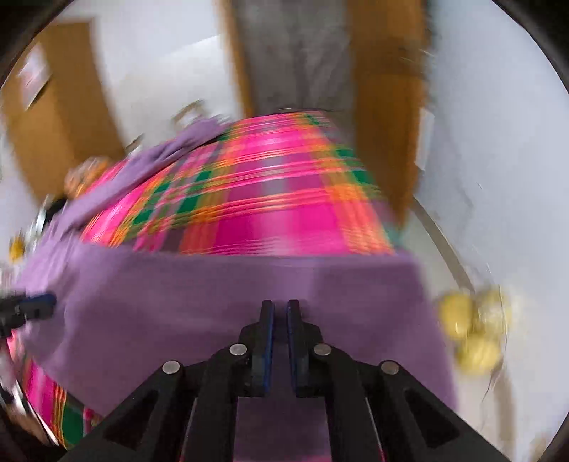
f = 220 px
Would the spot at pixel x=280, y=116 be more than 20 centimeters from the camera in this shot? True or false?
true
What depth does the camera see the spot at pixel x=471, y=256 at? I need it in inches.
27.1 inches
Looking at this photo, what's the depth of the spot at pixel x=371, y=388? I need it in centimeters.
6.4 centimeters
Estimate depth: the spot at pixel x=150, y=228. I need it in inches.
9.6 inches
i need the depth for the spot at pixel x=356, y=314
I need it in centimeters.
12.9 centimeters
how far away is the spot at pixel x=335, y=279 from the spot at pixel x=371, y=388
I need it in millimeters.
89 millimeters
